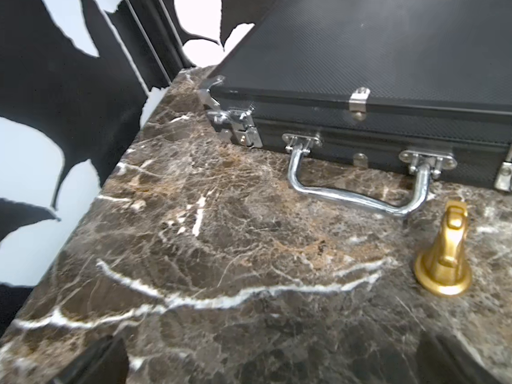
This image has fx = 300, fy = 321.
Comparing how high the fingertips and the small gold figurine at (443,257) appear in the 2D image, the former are lower.
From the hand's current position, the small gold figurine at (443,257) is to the right.
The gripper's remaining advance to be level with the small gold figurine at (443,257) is 0.053 m.
